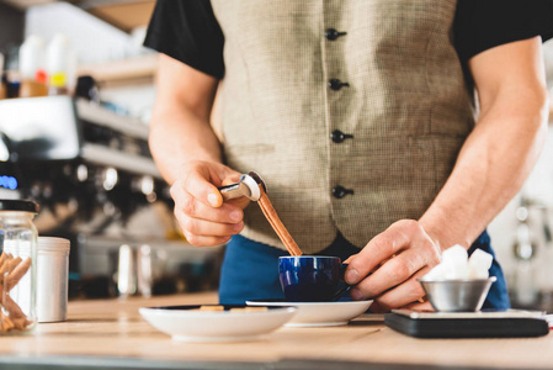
- Does the blue ceramic cup measure wider than 10 centimetres across? Answer yes or no.
- No
- Does the salt shaker near column 52, row 279 measure wider than 2 centimetres across? Answer yes or no.
- Yes
- Say which is more distant from the camera: the white saucer near column 216, row 322 or the salt shaker near column 52, row 279.
- The salt shaker
- which one is more distant the black digital scale or the blue ceramic cup
- The blue ceramic cup
- What distance is the small metal bowl from the camera at? Measure in centimeters.
- 95.0 centimetres
